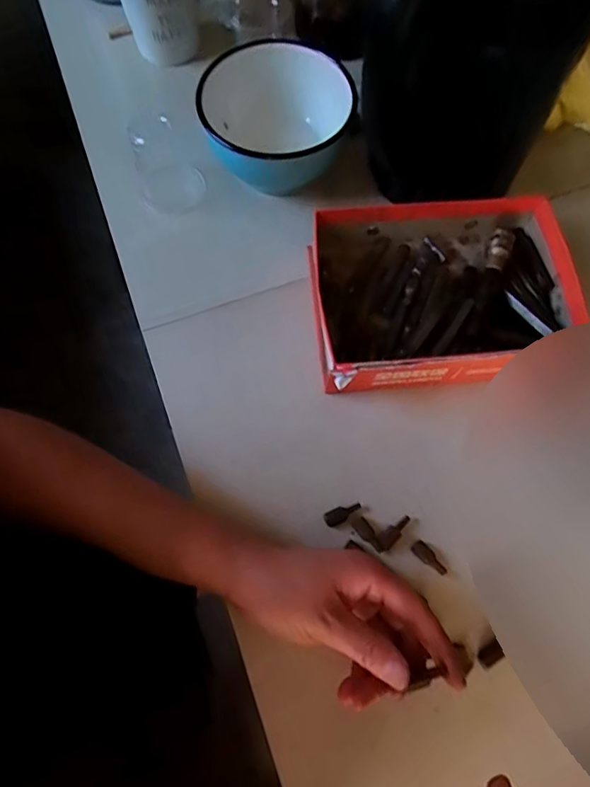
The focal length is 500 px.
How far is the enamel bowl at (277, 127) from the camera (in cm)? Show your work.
Endpoints: (195, 107), (357, 107)
True size ≈ 14.9 cm
Size in pixels = 357 - 195 = 162 px
Depth = focal length · true size / size in pixels = 500 · 14.9 / 162 = 46.0 cm
